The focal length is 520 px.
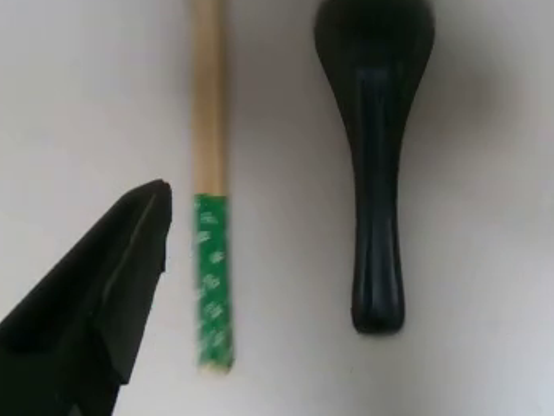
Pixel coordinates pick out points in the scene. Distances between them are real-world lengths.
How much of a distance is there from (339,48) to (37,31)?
0.443 feet

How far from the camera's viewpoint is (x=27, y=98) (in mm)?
244

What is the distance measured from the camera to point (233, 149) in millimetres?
233

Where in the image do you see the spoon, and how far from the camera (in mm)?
[371,164], 210 mm

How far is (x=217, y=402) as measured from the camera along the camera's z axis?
239mm

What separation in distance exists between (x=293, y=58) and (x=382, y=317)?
11.6 centimetres

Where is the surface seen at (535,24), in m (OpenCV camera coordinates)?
(0.104, -0.074, 0.199)

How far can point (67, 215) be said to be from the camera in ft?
0.814

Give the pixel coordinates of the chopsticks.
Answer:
(207, 164)

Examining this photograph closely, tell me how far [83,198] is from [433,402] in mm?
182

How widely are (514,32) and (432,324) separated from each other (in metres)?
0.127

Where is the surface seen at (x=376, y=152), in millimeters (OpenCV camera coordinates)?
(41, -23, 208)

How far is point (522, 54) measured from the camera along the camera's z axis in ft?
0.662

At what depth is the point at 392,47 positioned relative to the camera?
20.3 cm

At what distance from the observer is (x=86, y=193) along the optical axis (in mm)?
248

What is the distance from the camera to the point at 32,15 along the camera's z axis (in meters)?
0.240
